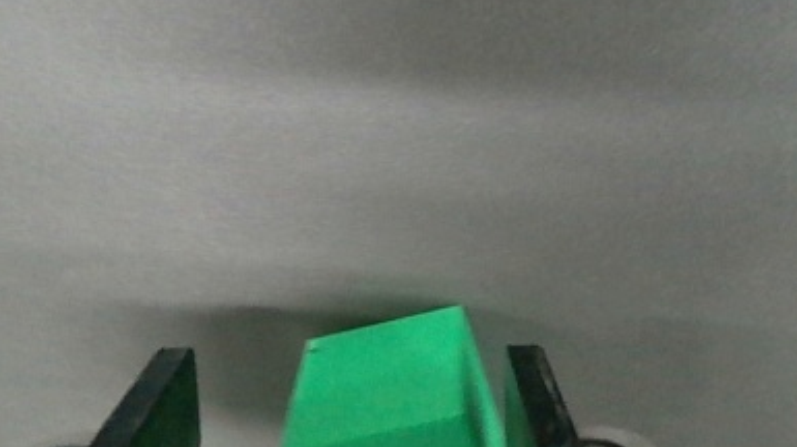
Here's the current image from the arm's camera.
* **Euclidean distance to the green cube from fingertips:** 1.0 inches
